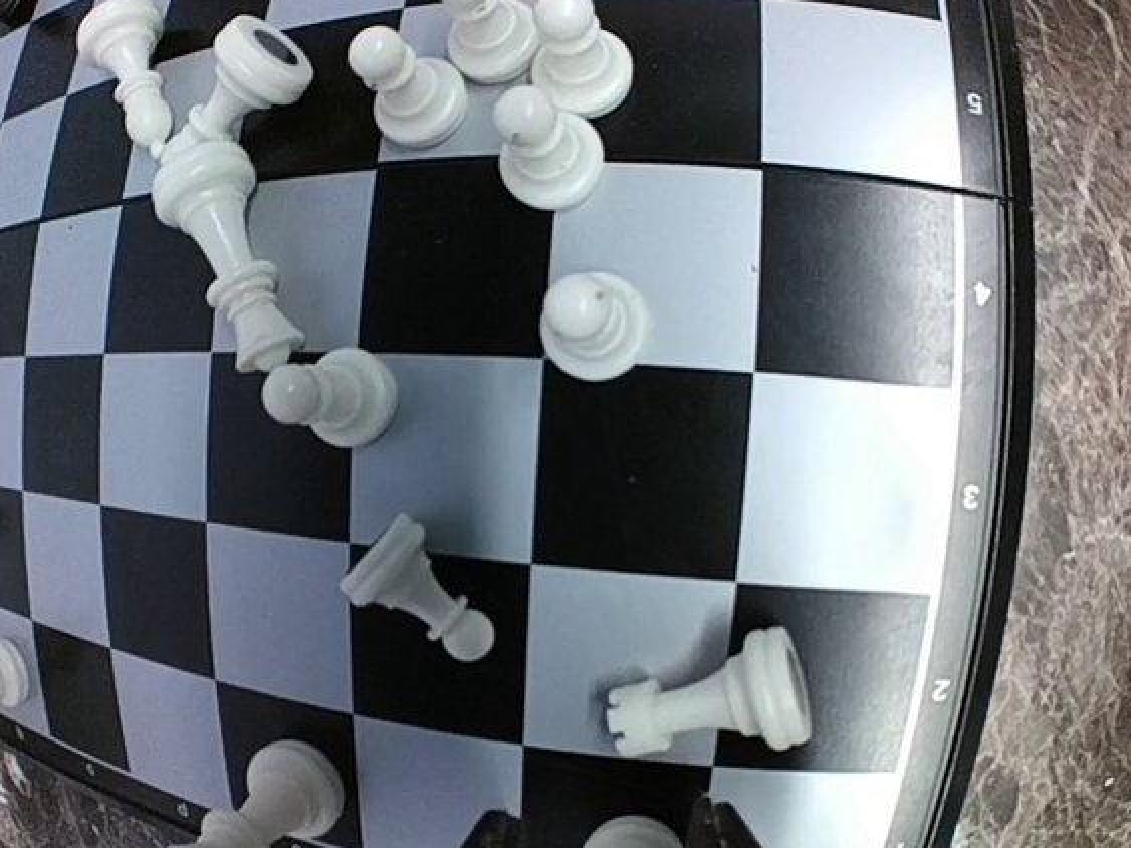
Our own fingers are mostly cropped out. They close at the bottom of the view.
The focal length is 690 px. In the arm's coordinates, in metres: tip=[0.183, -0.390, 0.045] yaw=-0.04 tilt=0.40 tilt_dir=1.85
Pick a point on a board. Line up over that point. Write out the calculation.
Board: at (804, 201)
Where the gripper would land: (620, 791)
Gap right in the picture ≈ 0.029 m
Gap up in the picture ≈ 0.094 m
Picture right, in the arm's axes = (cos(yaw), sin(yaw)) = (cos(-0.04), sin(-0.04)) = (0.999, -0.040)
Picture up, in the arm's axes = (-sin(yaw), cos(yaw)) = (0.040, 0.999)
Move = gap right × picture right + gap up × picture up = 0.029 × (0.999, -0.040) + 0.094 × (0.040, 0.999) = (0.033, 0.093) m
Goal = tip + move = (0.183, -0.390) + (0.033, 0.093) = (0.216, -0.297) m
Length of the move = √(0.033² + 0.093²) = 0.099 m
Lined up already (within 0.02 m)? 0.099 ≥ 0.02, so no
